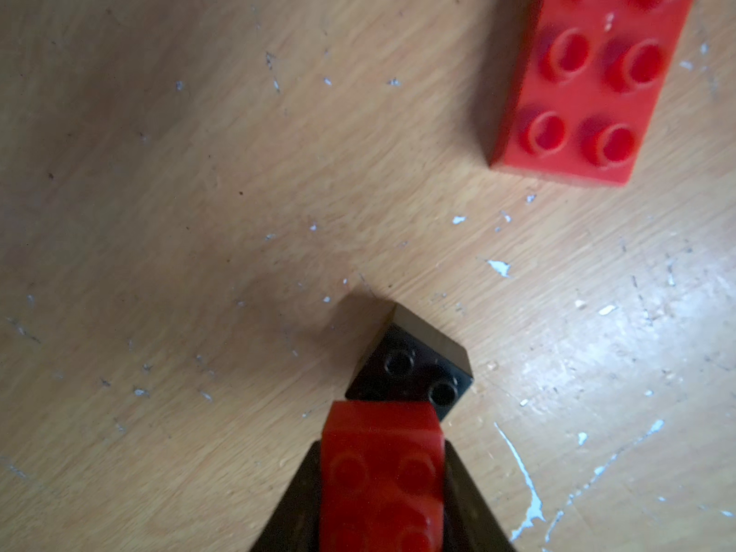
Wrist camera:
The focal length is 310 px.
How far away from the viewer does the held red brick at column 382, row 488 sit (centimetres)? 7.7
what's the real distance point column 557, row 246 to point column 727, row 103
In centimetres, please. 5.7
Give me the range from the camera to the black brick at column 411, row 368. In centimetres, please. 9.7
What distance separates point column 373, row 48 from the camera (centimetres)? 9.7
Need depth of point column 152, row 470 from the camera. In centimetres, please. 15.4
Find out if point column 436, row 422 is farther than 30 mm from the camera yes
